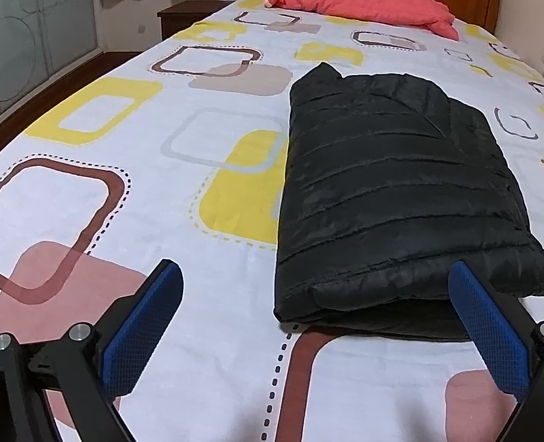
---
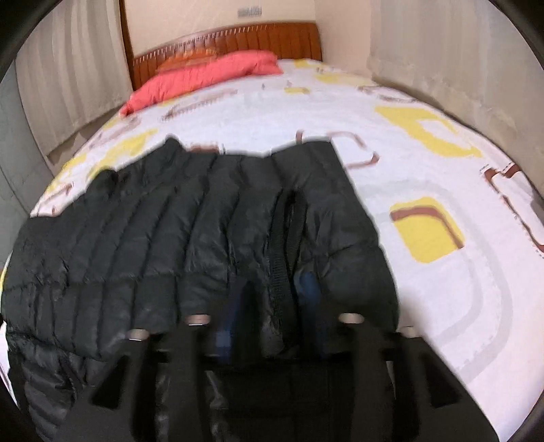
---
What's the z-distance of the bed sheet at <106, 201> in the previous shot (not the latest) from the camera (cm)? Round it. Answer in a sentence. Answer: It's 36 centimetres away.
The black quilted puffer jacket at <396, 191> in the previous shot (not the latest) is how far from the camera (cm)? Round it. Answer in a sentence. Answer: It's about 26 centimetres away.
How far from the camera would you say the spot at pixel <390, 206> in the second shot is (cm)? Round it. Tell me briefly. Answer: Roughly 19 centimetres.
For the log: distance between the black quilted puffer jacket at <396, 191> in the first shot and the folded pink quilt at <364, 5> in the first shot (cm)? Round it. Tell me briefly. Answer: 127 centimetres or so.
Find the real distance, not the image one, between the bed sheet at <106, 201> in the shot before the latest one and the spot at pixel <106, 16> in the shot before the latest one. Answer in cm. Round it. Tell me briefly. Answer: Straight line: 231 centimetres.
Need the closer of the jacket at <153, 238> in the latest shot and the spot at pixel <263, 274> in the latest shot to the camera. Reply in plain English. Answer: Looks like the spot at pixel <263, 274> in the latest shot.
